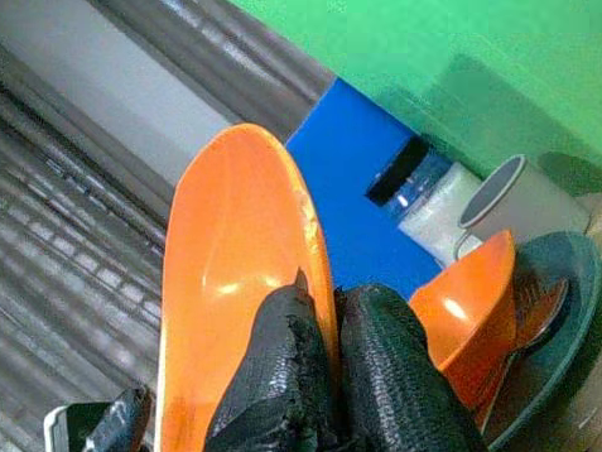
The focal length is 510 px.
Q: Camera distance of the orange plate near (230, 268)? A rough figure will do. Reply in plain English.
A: I'd say 8 inches.
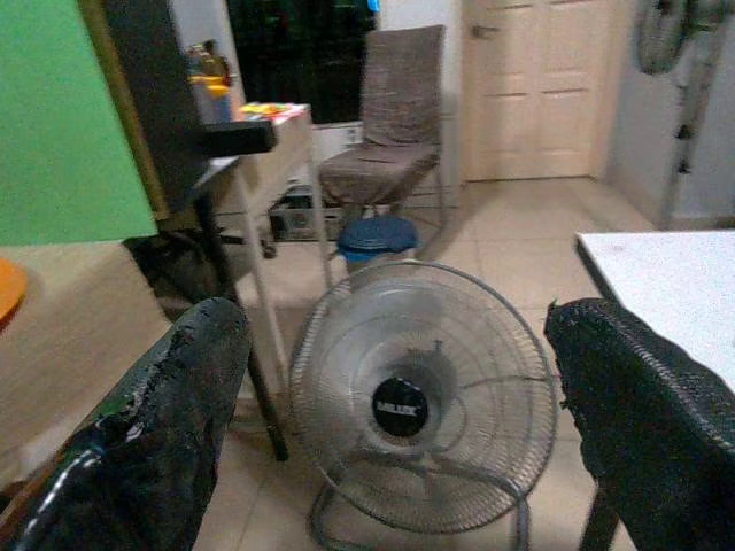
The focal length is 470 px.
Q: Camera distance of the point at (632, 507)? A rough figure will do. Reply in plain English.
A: I'd say 3 inches.
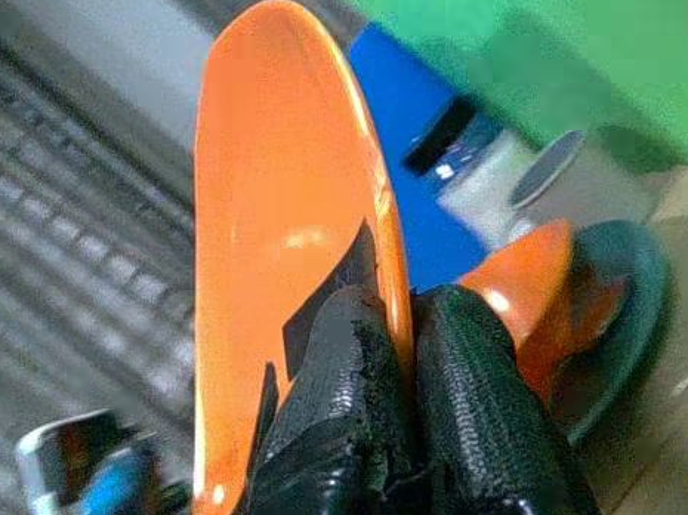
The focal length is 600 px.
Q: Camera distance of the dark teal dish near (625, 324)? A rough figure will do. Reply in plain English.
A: I'd say 14 inches.
